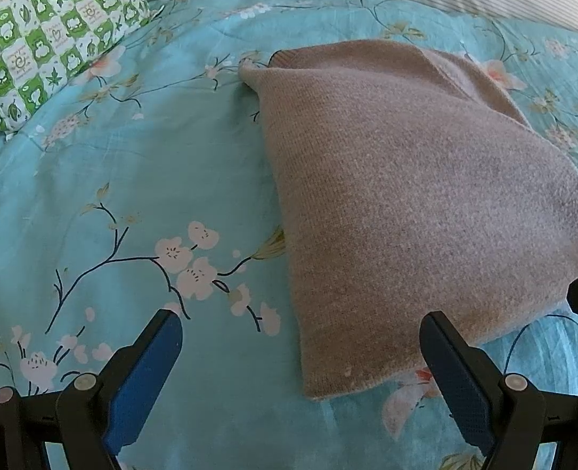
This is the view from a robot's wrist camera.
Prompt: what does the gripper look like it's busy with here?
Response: Handling or folding a cloth

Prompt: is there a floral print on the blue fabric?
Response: Yes, pale blossoms on branches

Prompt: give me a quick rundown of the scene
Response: A brownish-grey, fuzzy-looking cloth lies loosely folded on a blue sheet printed with pale blossoms and thin branches. Part of a green-and-white patterned item shows in the top left corner. Two dark gripper fingers with blue pads reach in from the bottom corners.

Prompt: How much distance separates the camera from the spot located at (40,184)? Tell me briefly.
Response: About 24.5cm from the camera.

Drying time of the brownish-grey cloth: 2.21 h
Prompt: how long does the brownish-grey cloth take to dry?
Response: 2.21 h

